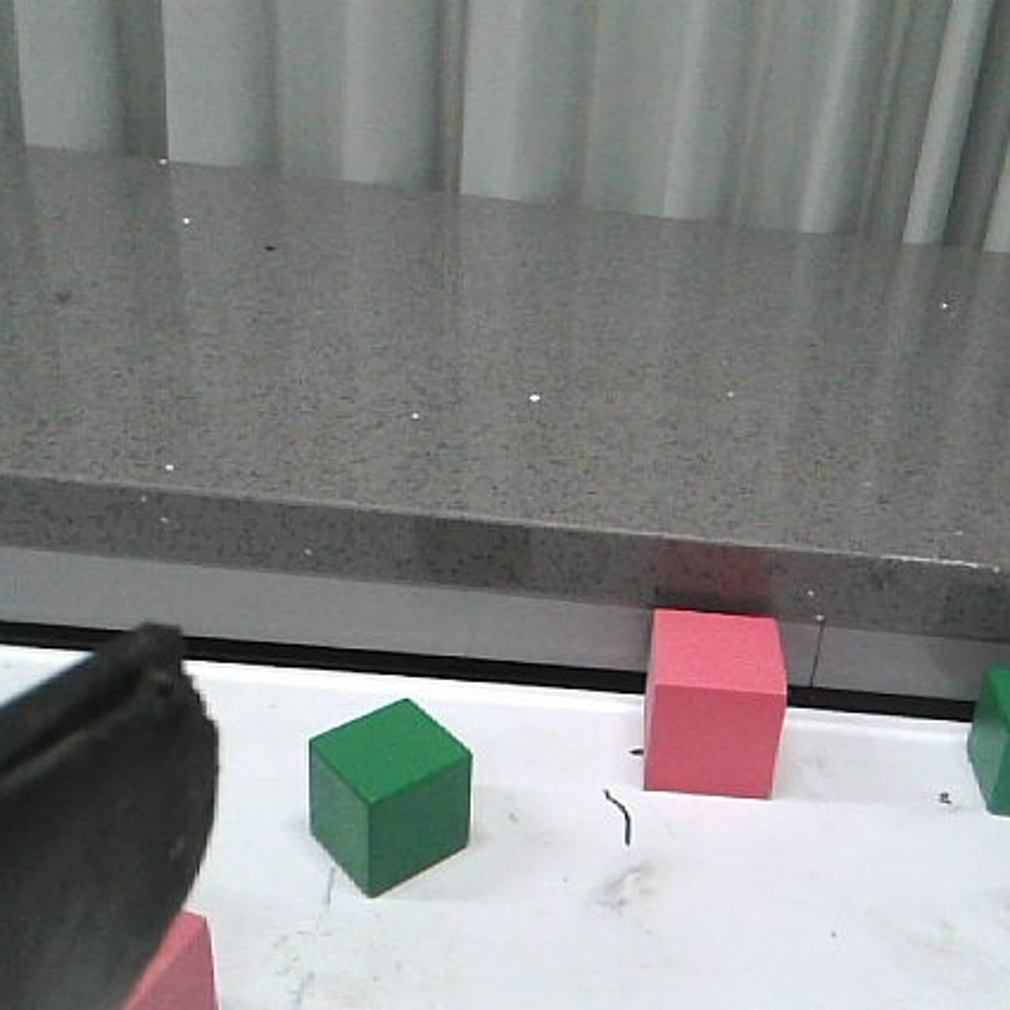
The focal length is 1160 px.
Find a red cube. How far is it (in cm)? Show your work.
Pixel: (718, 699)
Opposite edges: (710, 794), (721, 614)
Apparent size = sqrt((721 - 710)^2 + (794 - 614)^2) = 180 px
True size: about 8.2 cm
Depth = focal length * true size / apparent size = 1160 * 8.2 / 180 = 52.8 cm
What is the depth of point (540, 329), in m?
0.797
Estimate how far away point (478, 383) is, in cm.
70.0
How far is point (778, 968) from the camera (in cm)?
45.4
